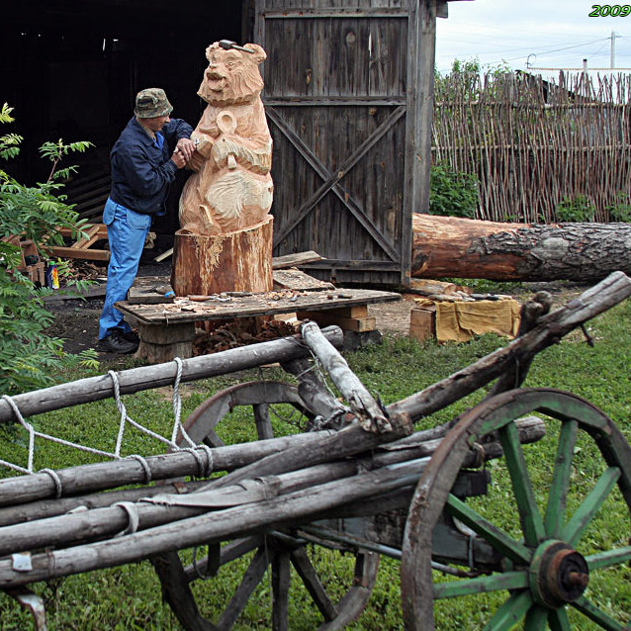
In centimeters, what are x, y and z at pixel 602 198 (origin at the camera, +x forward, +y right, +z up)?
(1193, 409, 167)

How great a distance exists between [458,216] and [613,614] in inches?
336

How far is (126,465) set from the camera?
269 centimetres

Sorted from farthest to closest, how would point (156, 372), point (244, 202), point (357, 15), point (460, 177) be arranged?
point (460, 177) > point (357, 15) > point (244, 202) > point (156, 372)

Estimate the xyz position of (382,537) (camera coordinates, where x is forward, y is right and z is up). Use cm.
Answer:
(266, 21, -71)

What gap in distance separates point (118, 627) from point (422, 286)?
6177 millimetres

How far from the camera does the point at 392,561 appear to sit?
377 centimetres

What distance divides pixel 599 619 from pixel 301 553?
1111 millimetres

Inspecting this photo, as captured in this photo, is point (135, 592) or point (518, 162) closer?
point (135, 592)

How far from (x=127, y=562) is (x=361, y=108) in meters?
7.04

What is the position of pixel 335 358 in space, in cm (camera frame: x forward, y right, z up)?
(310, 8, -16)

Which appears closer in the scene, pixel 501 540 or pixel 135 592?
pixel 501 540

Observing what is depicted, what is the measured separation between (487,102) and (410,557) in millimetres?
10227

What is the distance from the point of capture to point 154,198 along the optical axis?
701cm

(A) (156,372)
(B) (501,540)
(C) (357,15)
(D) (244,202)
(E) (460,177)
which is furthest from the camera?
(E) (460,177)

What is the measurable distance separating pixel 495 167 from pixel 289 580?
943 cm

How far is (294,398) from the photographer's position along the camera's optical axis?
3.46m

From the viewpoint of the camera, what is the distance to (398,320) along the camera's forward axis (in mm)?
8342

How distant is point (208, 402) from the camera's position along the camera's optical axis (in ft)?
10.7

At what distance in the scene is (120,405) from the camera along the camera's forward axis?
9.80 ft

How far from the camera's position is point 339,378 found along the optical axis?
2.93m

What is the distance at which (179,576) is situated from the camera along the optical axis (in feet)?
9.47
